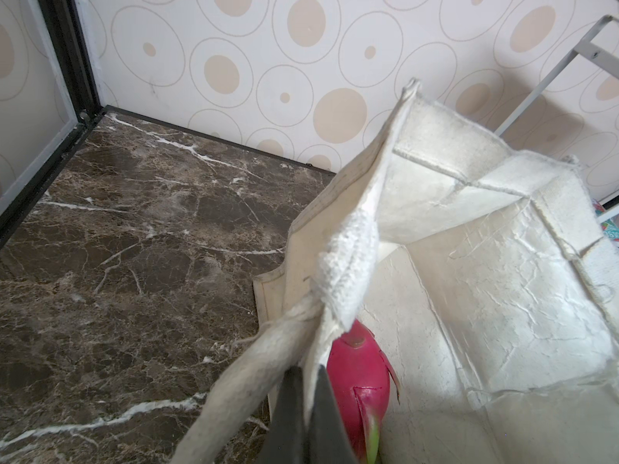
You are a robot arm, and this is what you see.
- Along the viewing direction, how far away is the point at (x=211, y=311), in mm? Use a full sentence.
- The point at (x=211, y=311) sits 313 millimetres from the camera.
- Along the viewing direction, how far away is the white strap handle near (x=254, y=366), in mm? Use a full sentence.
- The white strap handle near (x=254, y=366) sits 79 millimetres from the camera.
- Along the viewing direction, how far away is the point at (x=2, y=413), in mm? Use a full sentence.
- The point at (x=2, y=413) sits 208 millimetres from the camera.
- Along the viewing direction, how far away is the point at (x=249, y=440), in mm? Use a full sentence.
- The point at (x=249, y=440) sits 259 millimetres from the camera.
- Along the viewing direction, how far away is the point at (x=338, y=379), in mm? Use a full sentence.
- The point at (x=338, y=379) sits 250 millimetres from the camera.
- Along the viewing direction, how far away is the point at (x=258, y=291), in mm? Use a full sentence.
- The point at (x=258, y=291) sits 346 millimetres from the camera.
